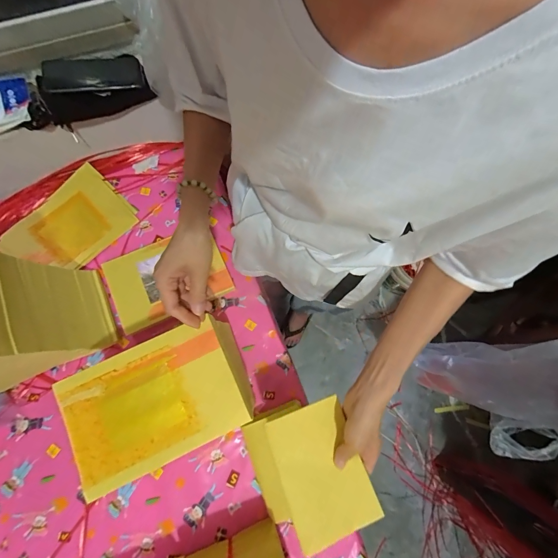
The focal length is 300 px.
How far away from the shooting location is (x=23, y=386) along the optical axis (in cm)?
58.5

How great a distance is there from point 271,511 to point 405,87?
0.615 m

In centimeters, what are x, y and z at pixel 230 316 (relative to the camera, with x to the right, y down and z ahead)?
(-10.0, 7.6, 62.0)

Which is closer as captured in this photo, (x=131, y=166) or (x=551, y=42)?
(x=551, y=42)

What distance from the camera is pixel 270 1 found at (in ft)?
0.611

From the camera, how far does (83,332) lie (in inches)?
21.26

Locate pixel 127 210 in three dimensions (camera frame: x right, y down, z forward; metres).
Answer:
(-0.333, -0.151, 0.670)

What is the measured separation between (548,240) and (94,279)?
2.331 feet

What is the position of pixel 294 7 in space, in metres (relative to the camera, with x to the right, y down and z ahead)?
(0.009, -0.161, 0.177)

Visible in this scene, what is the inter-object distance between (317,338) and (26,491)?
1.016 m

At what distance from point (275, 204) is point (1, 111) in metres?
0.545

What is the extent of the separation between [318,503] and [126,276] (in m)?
0.506

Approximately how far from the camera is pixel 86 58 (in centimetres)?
57.1

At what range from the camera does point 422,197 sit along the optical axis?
0.748ft

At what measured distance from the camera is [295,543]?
0.535 m

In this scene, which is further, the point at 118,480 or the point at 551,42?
the point at 118,480

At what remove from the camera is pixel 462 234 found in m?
0.274

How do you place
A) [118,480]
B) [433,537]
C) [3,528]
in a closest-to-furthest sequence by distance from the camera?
[118,480] → [3,528] → [433,537]

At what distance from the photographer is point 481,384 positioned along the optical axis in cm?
73.1

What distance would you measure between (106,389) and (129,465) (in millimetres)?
103

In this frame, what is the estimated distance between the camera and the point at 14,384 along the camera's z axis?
1.903 feet

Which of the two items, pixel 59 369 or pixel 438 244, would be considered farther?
pixel 59 369

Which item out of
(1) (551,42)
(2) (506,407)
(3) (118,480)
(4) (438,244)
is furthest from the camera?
(2) (506,407)
